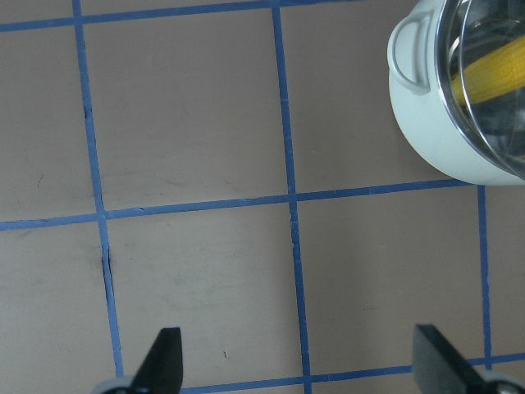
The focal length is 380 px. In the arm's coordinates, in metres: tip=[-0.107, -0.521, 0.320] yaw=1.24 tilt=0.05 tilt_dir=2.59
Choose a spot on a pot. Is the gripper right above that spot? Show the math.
Pot: pixel (472, 139)
Spot straight below the gripper: (272, 230)
Error right in the picture ~ 0.178 m
Error up in the picture ~ 0.097 m
Picture right, in the arm's axes = (cos(yaw), sin(yaw)) = (cos(1.24), sin(1.24)) = (0.325, 0.946)
Picture up, in the arm's axes = (-sin(yaw), cos(yaw)) = (-0.946, 0.325)
Move = error right * picture right + error up * picture up = 0.178 * (0.325, 0.946) + 0.097 * (-0.946, 0.325) = (-0.034, 0.200) m
New position = tip + move = (-0.107, -0.521) + (-0.034, 0.200) = (-0.141, -0.321) m
Length of the move = sqrt((-0.034)**2 + 0.200**2) = 0.203 m
Lined up (within 0.02 m)? 0.203 >= 0.02, so no
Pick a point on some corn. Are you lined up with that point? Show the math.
Corn: pixel (496, 74)
Spot straight below the gripper: (272, 230)
Error right in the picture ~ 0.225 m
Error up in the picture ~ 0.167 m
Picture right, in the arm's axes = (cos(yaw), sin(yaw)) = (cos(1.24), sin(1.24)) = (0.325, 0.946)
Picture up, in the arm's axes = (-sin(yaw), cos(yaw)) = (-0.946, 0.325)
Move = error right * picture right + error up * picture up = 0.225 * (0.325, 0.946) + 0.167 * (-0.946, 0.325) = (-0.085, 0.267) m
New position = tip + move = (-0.107, -0.521) + (-0.085, 0.267) = (-0.192, -0.254) m
Length of the move = sqrt((-0.085)**2 + 0.267**2) = 0.280 m
Lined up (within 0.02 m)? 0.280 >= 0.02, so no
